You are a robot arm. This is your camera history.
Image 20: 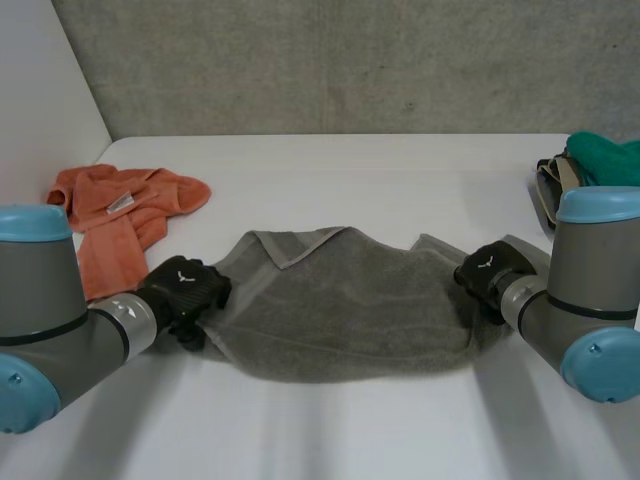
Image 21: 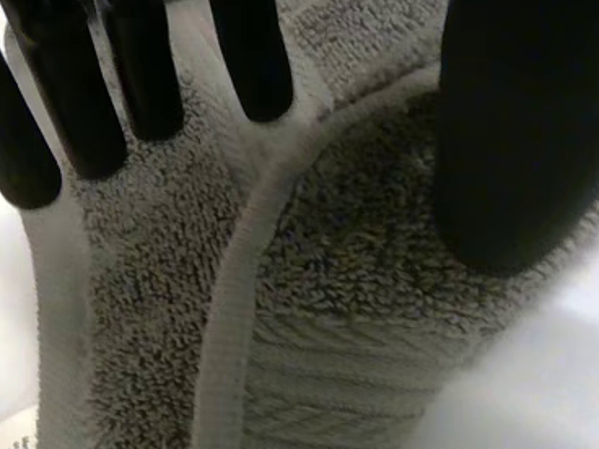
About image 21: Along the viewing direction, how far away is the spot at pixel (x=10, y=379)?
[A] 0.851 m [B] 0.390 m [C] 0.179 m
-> C
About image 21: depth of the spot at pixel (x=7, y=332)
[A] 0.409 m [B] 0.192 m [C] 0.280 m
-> B
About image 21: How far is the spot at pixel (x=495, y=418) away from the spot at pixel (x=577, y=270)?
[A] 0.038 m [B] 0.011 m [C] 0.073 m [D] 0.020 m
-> A
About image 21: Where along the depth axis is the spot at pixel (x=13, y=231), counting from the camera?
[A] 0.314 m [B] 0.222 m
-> B
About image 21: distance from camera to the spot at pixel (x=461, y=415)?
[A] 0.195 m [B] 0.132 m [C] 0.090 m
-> B
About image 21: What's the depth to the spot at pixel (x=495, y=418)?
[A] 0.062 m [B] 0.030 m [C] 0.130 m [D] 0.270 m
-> C
